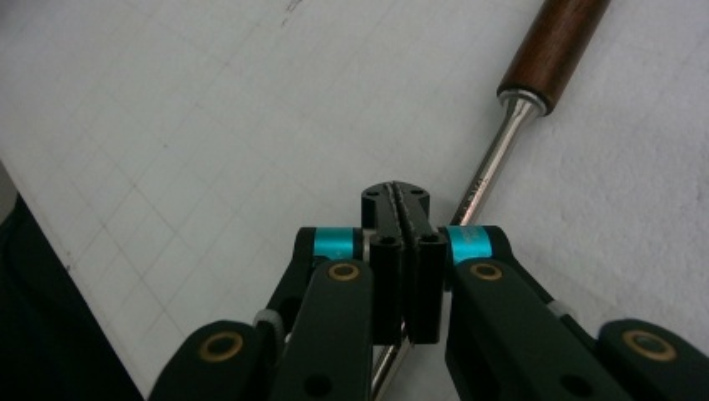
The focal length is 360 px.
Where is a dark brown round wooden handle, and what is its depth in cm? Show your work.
Location: (567, 20)
Edge pixels: (528, 33), (577, 60)
Apparent span = √((577 − 528)² + (60 − 33)²) = 56 px
Real span ≈ 1.6 cm
Distance = focal length × real span / apparent span = 360 × 1.6 / 56 = 10.3 cm
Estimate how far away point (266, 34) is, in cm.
16.8
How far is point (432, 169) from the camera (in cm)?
12.1
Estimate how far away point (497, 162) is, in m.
0.111
